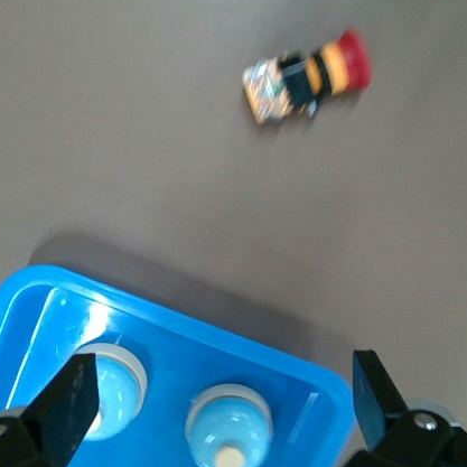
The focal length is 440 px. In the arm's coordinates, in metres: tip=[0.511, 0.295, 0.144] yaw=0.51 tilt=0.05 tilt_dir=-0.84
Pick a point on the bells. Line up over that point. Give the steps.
Bells: at (111, 390)
Where the gripper would land: (233, 252)
Offset right in the picture ~ -0.080 m
Offset up in the picture ~ -0.079 m
Picture right, in the arm's axes = (cos(yaw), sin(yaw)) = (cos(0.51), sin(0.51)) = (0.873, 0.488)
Picture up, in the arm's axes = (-sin(yaw), cos(yaw)) = (-0.488, 0.873)
Move = offset right * picture right + offset up * picture up = -0.080 * (0.873, 0.488) + (-0.079) * (-0.488, 0.873) = (-0.031, -0.108) m
Goal = tip + move = (0.511, 0.295) + (-0.031, -0.108) = (0.480, 0.187) m
Length of the move = sqrt((-0.031)**2 + (-0.108)**2) = 0.112 m
Lined up before moving (within 0.02 m)? 0.112 >= 0.02, so no
